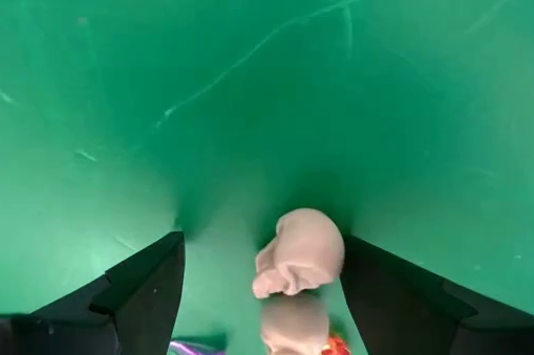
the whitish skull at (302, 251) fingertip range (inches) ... 0.9
